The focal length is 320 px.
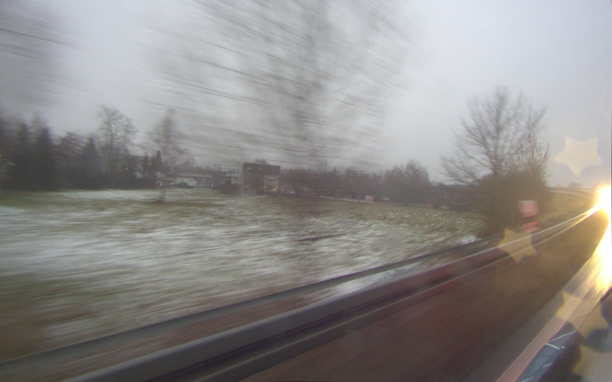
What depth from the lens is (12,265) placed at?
11333mm

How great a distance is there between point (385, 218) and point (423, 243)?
19.3 metres

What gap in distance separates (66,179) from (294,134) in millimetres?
76020

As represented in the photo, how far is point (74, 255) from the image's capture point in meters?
13.2

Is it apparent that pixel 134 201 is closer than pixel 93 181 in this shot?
Yes

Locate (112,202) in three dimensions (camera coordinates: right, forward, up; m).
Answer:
(-22.20, 37.02, -1.67)

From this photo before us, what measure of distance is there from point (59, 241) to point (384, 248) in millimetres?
16823

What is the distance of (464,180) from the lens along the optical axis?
17289 millimetres

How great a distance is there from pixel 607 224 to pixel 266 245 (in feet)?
51.0

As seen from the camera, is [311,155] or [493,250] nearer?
[311,155]

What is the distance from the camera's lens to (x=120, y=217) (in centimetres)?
2502

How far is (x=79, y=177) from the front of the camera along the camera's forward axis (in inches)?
2293

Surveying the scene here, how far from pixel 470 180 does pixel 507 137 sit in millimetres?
3428

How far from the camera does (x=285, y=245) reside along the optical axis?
18.0 meters

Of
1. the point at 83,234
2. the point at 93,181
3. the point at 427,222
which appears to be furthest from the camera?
the point at 93,181

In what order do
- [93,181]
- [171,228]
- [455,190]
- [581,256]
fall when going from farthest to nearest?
[93,181], [171,228], [455,190], [581,256]

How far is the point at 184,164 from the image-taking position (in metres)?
4.25

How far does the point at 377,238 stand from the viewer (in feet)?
74.5

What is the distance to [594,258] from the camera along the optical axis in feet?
22.6

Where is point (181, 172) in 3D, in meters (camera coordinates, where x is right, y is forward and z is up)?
(-1.60, 4.20, 0.19)

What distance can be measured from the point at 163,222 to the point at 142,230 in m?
4.10

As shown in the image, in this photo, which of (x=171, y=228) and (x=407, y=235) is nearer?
(x=171, y=228)

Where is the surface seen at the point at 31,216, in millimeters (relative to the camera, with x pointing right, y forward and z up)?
(-18891, 22058, -1991)
